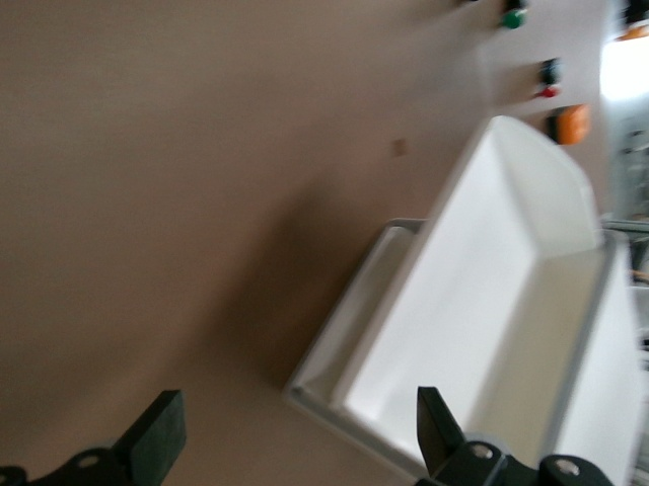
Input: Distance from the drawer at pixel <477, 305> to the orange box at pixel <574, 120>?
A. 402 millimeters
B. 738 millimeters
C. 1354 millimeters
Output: B
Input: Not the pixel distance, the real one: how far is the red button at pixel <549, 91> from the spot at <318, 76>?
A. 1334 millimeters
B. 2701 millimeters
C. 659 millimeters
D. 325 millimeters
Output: C
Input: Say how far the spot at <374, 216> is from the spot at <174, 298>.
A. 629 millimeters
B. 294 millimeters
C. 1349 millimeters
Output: B
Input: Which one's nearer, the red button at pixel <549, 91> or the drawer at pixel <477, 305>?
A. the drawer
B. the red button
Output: A
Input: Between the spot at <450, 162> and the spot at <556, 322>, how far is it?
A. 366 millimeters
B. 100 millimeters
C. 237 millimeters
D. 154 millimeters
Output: A
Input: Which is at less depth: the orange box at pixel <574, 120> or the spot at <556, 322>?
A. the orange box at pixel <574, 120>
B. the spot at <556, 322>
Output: B
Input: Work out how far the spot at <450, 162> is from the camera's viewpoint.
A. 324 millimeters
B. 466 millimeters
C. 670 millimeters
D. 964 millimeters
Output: C
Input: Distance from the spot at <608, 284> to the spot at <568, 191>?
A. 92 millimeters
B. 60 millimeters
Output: A
